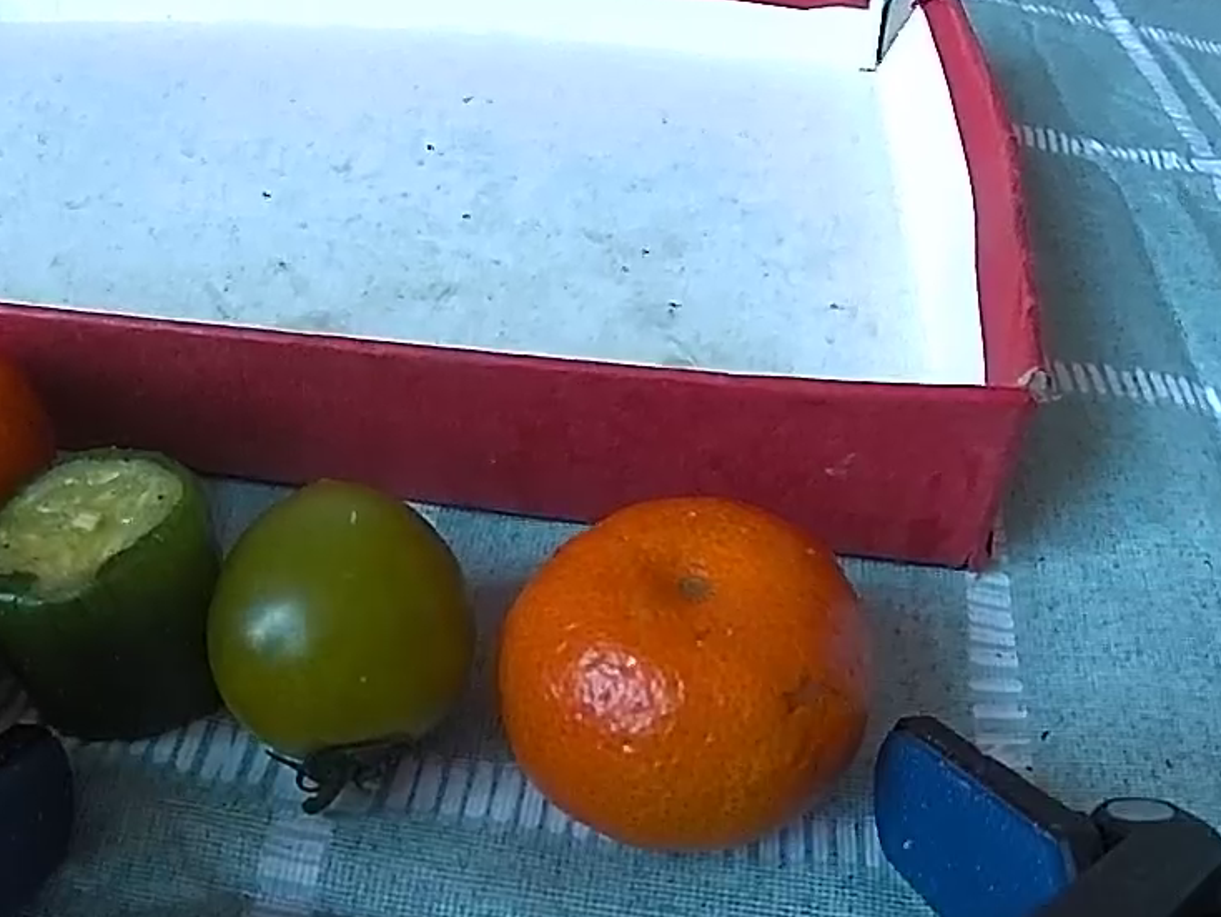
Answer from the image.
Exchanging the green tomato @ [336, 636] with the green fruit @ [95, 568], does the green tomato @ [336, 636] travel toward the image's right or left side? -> left
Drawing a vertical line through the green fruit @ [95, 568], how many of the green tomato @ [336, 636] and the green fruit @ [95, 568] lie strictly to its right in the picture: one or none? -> one
